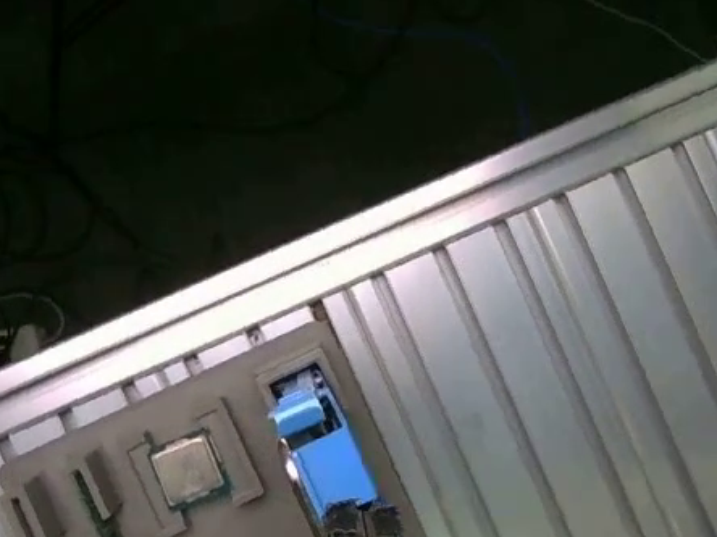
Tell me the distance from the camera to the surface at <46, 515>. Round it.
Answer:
~33 centimetres
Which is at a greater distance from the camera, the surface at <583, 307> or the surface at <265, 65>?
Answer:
the surface at <265, 65>
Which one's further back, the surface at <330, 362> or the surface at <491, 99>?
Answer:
the surface at <491, 99>
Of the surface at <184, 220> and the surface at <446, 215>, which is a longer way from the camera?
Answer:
the surface at <184, 220>
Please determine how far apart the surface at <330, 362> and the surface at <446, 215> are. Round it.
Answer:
~11 centimetres
